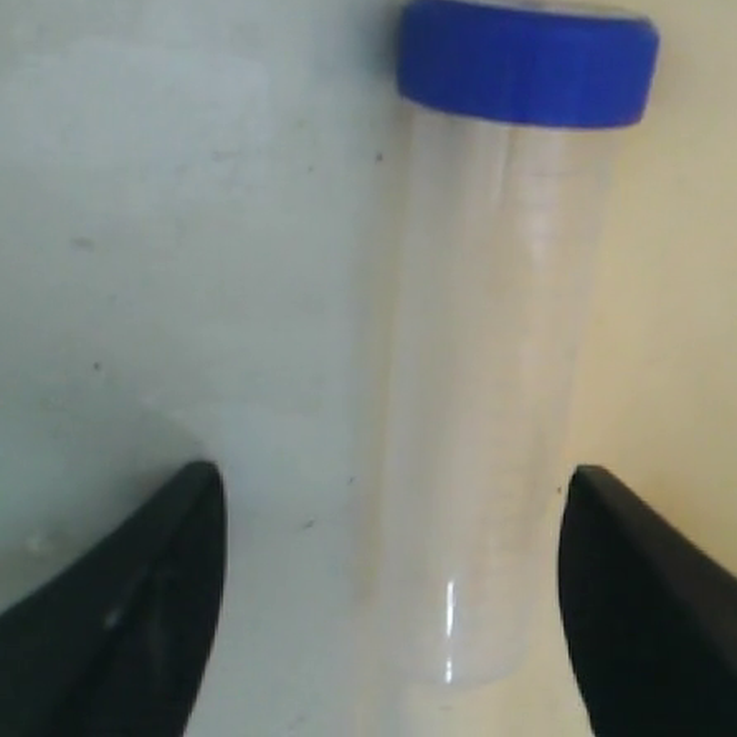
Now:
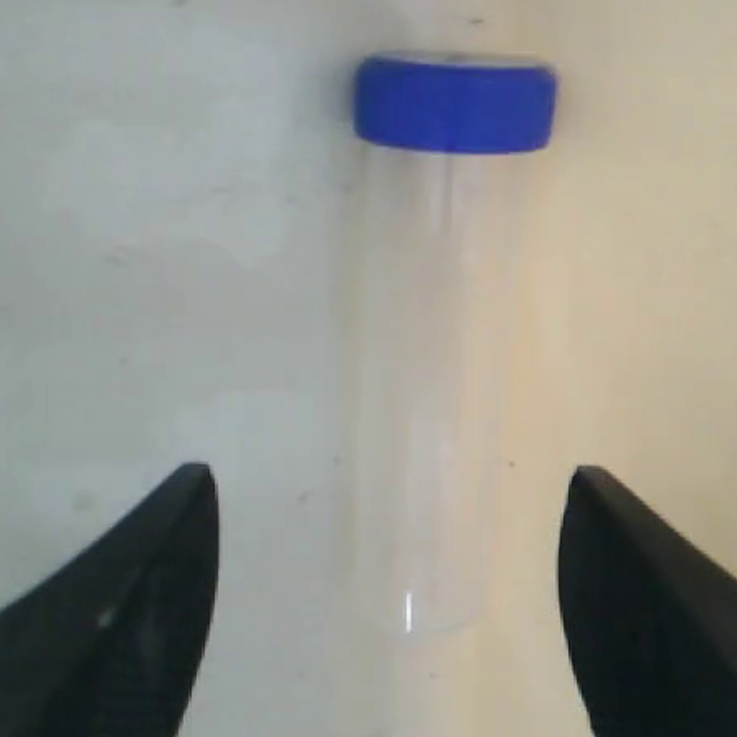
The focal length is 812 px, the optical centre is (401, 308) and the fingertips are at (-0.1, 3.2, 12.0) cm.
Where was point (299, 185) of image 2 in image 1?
[321, 152]
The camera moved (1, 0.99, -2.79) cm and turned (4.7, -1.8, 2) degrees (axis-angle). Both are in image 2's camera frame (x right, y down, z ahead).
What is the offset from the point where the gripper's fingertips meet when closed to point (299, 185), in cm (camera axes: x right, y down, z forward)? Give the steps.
In image 1: (321, 152)
Lens distortion: small
Corrected for the turn = (321, 152) rotated by (-4.7, 1.8, -2) degrees = (343, 223)
Parallax in x = 343 - 299 = 44 px
Pixels from centre = 343 - 401 = -58 px
Depth = (focal length · move right - pixels from centre · move ahead) / parallax = (812 · 1 - (-58) · (-2.79)) / 44 = (812 - 161.82) / 44 = 650.18 / 44 = 14.8 cm
Right of the camera = (x - centre x) · depth / focal length = (299 - 401) · 14.8 / 812 = -1.9 cm
Down from the camera = (y - centre y) · depth / focal length = (185 - 308) · 14.8 / 812 = -2.2 cm
Offset = (right, down, depth) - fingertips = (-1.9, -2.2, 14.8) - (-0.1, 3.2, 12.0) = (-1.8, -5.4, 2.8) cm
Between the fingers? no
